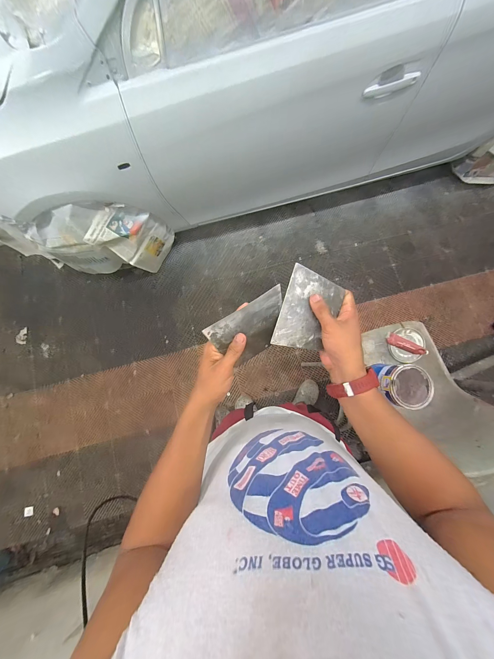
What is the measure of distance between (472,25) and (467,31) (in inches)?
0.87

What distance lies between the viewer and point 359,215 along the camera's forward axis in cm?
166.8

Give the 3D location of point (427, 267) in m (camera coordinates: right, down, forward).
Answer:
(1.196, -0.413, 1.597)

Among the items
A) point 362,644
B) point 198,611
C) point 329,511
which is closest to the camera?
point 362,644

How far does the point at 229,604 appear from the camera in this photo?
0.18 meters

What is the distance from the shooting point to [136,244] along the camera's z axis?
4.213ft

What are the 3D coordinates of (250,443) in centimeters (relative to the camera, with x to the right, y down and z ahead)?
(0.6, 19.2, 40.6)

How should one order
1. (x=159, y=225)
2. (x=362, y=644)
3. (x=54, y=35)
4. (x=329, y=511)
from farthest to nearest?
(x=159, y=225), (x=54, y=35), (x=329, y=511), (x=362, y=644)

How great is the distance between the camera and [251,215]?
65.72 inches

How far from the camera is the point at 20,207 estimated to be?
100.4cm

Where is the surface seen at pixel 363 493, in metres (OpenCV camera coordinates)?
(0.133, 0.188, 0.276)

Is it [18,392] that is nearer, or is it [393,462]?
[393,462]

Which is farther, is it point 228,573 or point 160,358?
point 160,358

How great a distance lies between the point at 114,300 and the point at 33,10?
1.18 m

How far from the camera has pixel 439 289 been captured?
1.57 meters

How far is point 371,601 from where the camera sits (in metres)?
0.18

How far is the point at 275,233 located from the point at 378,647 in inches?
67.59

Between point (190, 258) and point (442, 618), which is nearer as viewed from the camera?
point (442, 618)

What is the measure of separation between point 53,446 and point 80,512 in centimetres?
39.6

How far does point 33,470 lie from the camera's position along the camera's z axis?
1.34 m

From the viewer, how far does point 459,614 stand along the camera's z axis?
171mm

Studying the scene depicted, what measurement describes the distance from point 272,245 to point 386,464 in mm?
1500

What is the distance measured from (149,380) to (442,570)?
1.47 meters
